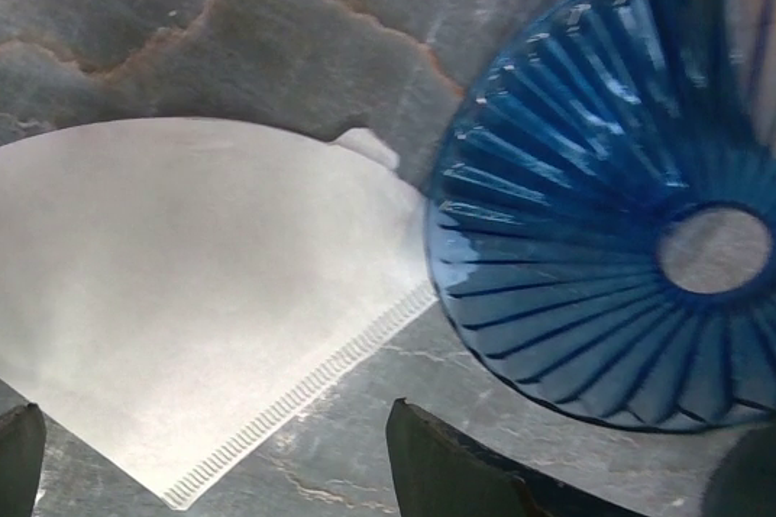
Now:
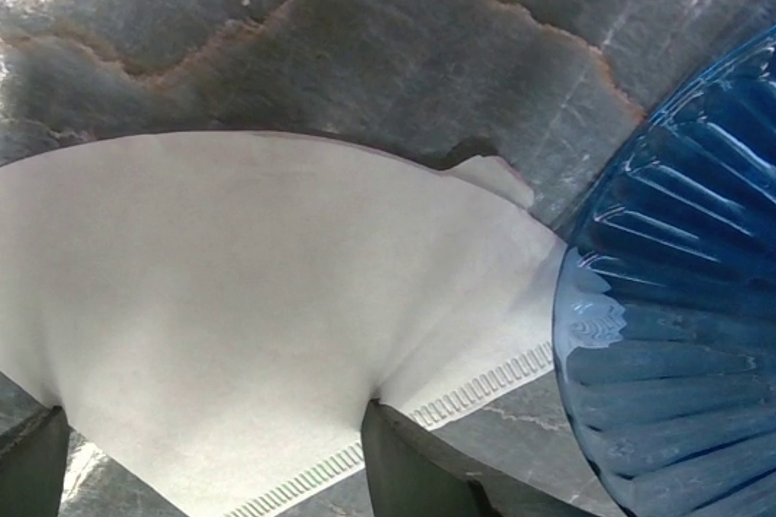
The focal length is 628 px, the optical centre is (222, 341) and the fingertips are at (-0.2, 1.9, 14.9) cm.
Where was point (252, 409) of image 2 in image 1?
[197, 368]
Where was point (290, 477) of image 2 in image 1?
[233, 433]
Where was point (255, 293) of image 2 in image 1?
[194, 257]
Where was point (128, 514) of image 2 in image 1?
[89, 493]
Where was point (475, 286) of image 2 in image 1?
[364, 238]
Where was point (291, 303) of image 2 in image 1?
[223, 264]
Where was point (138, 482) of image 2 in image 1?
[97, 457]
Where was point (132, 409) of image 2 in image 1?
[91, 379]
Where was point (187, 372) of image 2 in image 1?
[139, 338]
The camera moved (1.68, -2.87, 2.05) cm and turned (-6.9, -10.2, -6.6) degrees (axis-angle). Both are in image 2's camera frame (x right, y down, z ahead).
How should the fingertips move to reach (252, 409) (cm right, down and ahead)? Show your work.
Match in image 1: (197, 368)
Lens distortion: small
With the camera's turn undone = (197, 368) rotated by (6.9, 10.2, 6.6) degrees = (311, 296)
Shift in y = 296 − 409 = -113 px
Pixels from centre = 296 − 341 = -45 px
Depth = (focal length × move down − pixels from centre × move ahead) / shift = (628 × (-2.87) − (-45) × 2.05) / (-113) = (-1802.36 − (-92.25)) / (-113) = -1710.11 / (-113) = 15.1 cm
Right of the camera = (x − centre x) × depth / focal length = (252 − 222) × 15.1 / 628 = 0.7 cm
Down from the camera = (y − centre y) × depth / focal length = (409 − 341) × 15.1 / 628 = 1.6 cm
From the fingertips = (right, down, depth) − fingertips = (0.7, 1.6, 15.1) − (-0.2, 1.9, 14.9) = (0.9, -0.3, 0.2) cm
Between the fingers? yes
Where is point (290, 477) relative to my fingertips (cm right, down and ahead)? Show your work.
Match in image 1: (233, 433)
Lens distortion: small
With the camera's turn undone = (233, 433) rotated by (6.9, 10.2, 6.6) degrees = (339, 365)
Shift in y = 365 − 477 = -112 px
Pixels from centre = 365 − 341 = 24 px
Depth = (focal length × move down − pixels from centre × move ahead) / shift = (628 × (-2.87) − 24 × 2.05) / (-112) = (-1802.36 − 49.2) / (-112) = -1851.56 / (-112) = 16.5 cm
Right of the camera = (x − centre x) × depth / focal length = (290 − 222) × 16.5 / 628 = 1.8 cm
Down from the camera = (y − centre y) × depth / focal length = (477 − 341) × 16.5 / 628 = 3.6 cm
From the fingertips = (right, down, depth) − fingertips = (1.8, 3.6, 16.5) − (-0.2, 1.9, 14.9) = (2.0, 1.7, 1.6) cm
Between the fingers? no
